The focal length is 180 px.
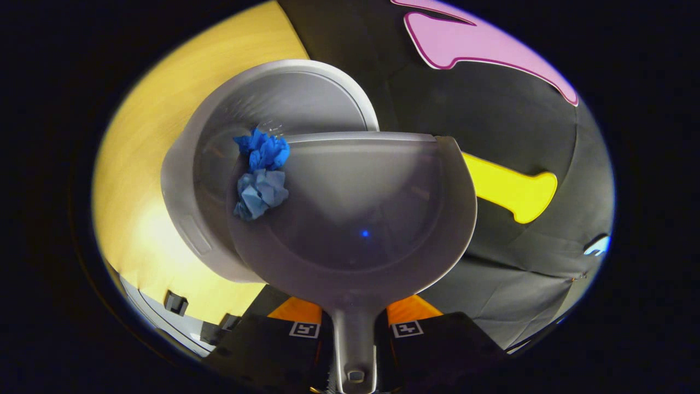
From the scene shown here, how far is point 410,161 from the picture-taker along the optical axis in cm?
14.6

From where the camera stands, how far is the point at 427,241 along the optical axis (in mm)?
137

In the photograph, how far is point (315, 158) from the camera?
14.7 cm

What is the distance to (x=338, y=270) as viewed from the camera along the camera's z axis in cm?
13.6

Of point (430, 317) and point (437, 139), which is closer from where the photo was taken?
point (430, 317)

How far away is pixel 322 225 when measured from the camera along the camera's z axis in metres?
0.144

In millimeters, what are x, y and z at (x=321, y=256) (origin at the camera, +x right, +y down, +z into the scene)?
(-25, 53, 140)

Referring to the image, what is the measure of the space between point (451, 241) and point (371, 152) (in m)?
0.108

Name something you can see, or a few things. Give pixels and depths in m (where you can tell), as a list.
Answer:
- grey dustpan (372,219): 0.145 m
- white garbage bin (219,164)

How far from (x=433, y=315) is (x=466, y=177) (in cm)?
12.0

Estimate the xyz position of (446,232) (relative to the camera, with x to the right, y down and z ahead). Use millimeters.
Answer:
(79, 29, 127)

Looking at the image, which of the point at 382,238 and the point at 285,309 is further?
the point at 382,238

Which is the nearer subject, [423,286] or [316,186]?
[423,286]

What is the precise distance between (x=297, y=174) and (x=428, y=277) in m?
0.141

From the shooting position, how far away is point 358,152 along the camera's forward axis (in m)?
0.147

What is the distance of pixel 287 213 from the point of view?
144mm

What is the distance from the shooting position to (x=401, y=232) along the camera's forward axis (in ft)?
0.468
